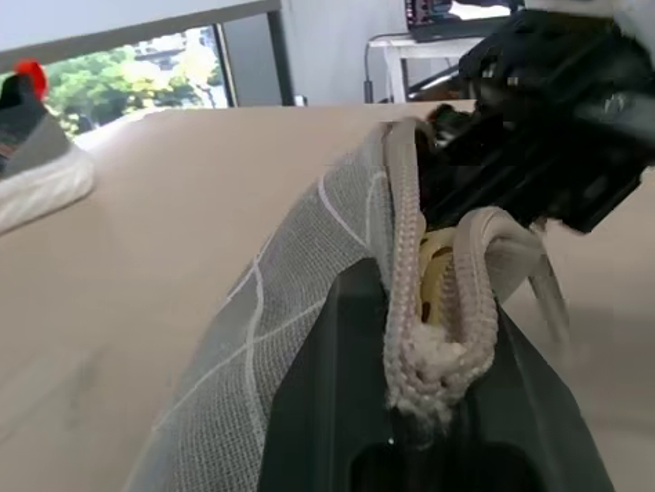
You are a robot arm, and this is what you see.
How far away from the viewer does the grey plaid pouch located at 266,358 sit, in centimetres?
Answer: 9.6 cm
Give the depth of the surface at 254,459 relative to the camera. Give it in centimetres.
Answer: 7.9 cm
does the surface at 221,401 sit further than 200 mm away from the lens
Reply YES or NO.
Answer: NO
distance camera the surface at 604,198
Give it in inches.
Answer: 5.8 in
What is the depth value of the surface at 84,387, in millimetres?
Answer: 264 mm
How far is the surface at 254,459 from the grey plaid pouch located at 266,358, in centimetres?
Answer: 2.1 cm
